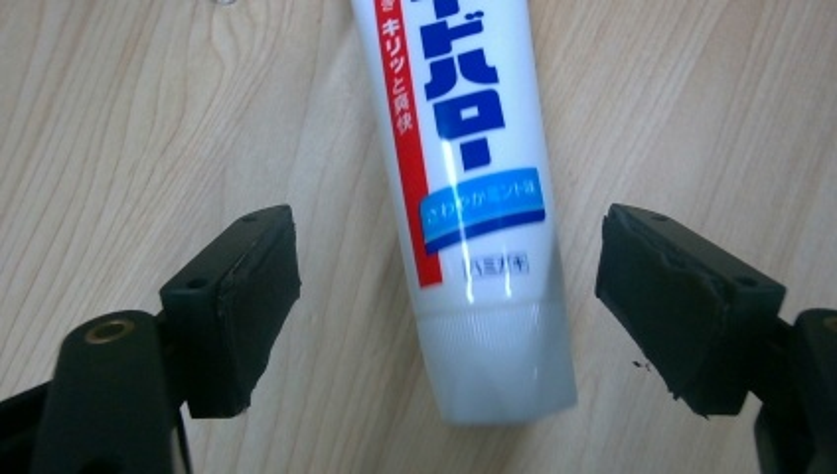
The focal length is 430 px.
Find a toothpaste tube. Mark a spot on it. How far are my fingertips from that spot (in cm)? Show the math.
Where the fingertips would meet: at (456, 244), depth ≈ 11.2 cm
Toothpaste tube: at (464, 198), depth ≈ 10.8 cm
Forward = object depth - fingertip depth = 10.8 - 11.2 = -0.4 cm
Right of the fingertips ≈ 0.2 cm
Down from the fingertips ≈ -1.2 cm
Total distance = √(forward² + right² + down²) = √((-0.4)² + 0.2² + (-1.2)²) = 1.3 cm
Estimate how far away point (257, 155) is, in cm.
14.2
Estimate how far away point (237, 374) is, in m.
0.072
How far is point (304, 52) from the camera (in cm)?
14.3
